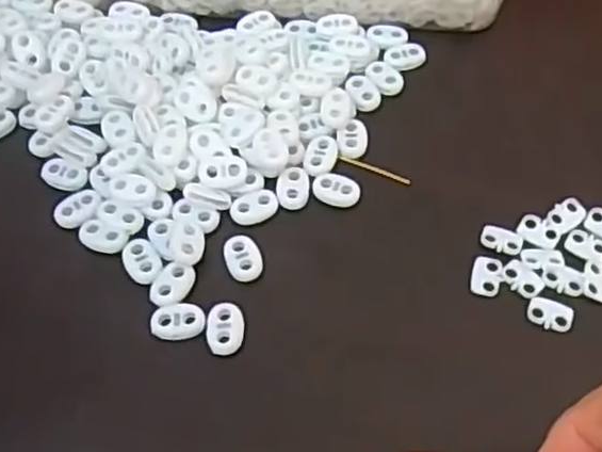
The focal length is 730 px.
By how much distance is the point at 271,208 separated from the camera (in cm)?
34.2

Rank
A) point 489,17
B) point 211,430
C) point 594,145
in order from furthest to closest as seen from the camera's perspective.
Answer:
1. point 489,17
2. point 594,145
3. point 211,430

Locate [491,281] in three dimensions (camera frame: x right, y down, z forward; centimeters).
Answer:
(8.4, 2.5, 32.0)

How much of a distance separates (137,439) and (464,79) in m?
0.24

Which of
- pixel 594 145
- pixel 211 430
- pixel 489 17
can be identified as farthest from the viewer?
pixel 489 17

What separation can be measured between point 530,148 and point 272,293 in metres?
0.15

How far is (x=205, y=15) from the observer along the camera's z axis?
0.41 metres

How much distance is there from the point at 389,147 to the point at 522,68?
88 millimetres

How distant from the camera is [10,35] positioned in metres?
0.39

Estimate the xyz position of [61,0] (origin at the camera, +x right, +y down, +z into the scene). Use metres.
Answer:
(-0.133, -0.125, 0.411)

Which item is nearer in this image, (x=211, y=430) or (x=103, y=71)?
(x=211, y=430)

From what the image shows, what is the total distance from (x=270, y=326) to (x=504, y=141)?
0.15 m

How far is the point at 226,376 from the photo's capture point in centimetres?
30.2

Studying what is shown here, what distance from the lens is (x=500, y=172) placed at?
1.142ft

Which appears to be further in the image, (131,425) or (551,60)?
(551,60)

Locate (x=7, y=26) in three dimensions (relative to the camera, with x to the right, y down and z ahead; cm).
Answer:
(-15.4, -10.5, 39.1)

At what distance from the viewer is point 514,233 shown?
1.086 ft

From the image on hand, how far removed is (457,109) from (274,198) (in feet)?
0.35

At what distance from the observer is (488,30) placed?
15.82 inches

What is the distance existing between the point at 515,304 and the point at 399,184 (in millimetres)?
79

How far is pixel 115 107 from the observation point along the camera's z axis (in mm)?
363

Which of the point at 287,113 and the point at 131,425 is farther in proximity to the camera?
the point at 287,113

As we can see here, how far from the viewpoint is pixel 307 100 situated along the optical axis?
1.222 feet
